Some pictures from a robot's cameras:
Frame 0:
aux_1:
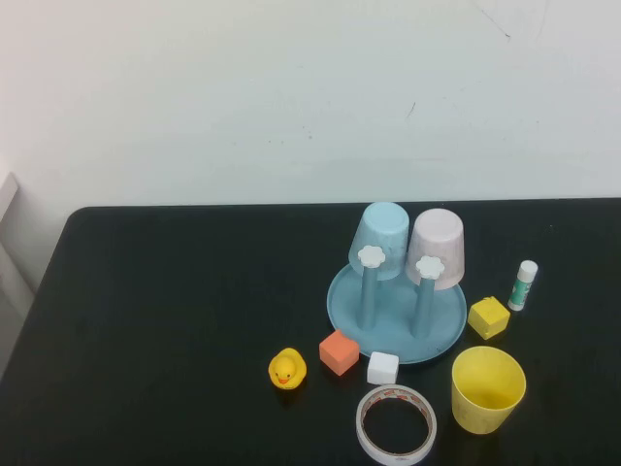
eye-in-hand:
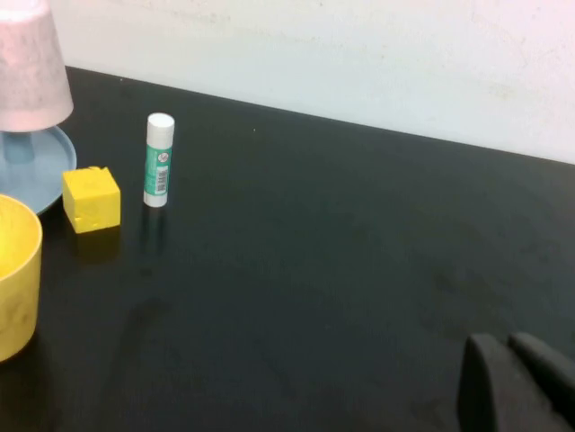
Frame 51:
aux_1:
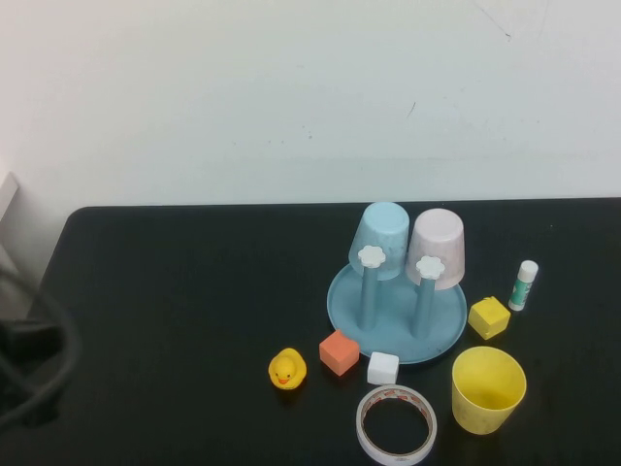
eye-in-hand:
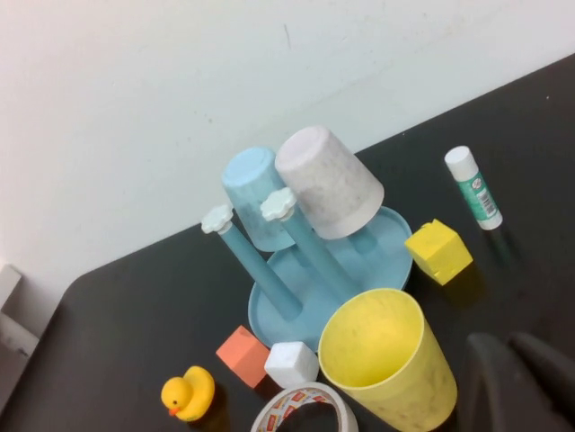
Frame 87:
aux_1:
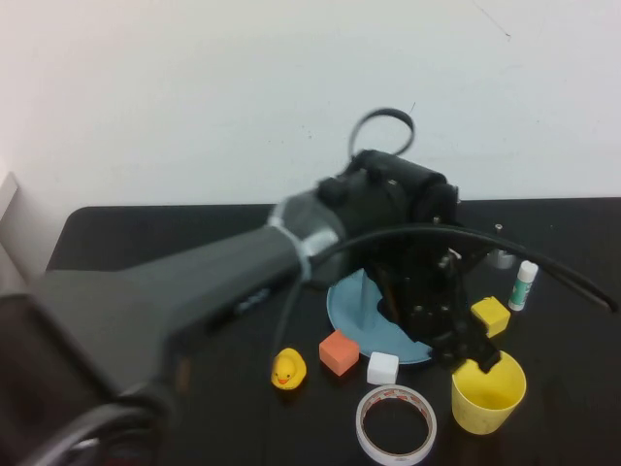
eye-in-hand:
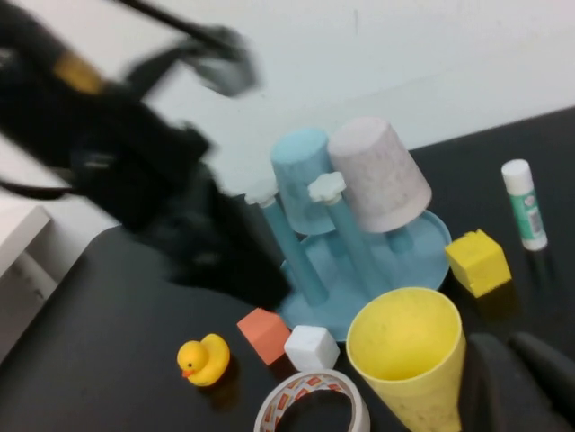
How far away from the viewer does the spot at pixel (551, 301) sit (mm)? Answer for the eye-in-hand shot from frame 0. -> 442 millimetres
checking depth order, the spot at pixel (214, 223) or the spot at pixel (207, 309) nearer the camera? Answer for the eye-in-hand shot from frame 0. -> the spot at pixel (207, 309)
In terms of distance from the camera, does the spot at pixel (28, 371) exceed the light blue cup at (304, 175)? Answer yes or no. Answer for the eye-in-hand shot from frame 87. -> yes
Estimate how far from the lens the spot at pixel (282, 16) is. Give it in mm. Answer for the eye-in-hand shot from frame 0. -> 523 millimetres
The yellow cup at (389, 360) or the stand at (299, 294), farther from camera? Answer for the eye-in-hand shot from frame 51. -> the stand
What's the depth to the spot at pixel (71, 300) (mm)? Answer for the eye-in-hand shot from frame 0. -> 343 millimetres
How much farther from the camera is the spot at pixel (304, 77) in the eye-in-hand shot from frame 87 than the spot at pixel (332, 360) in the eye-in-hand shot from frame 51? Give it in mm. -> 251 millimetres
